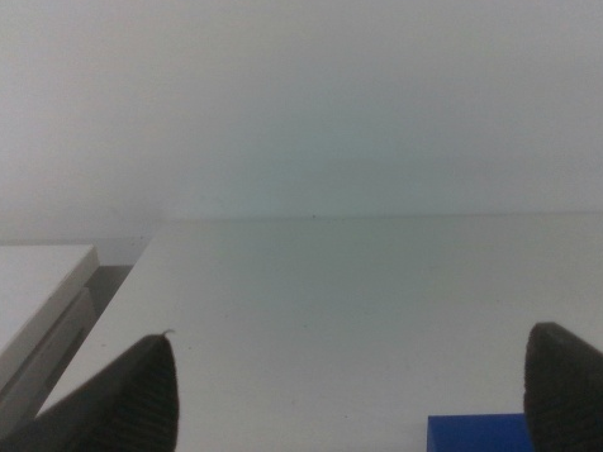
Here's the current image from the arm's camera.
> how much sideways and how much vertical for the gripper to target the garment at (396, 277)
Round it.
I can't tell, because I don't see any garment.
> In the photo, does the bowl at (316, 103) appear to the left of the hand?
I can't spot any bowl.
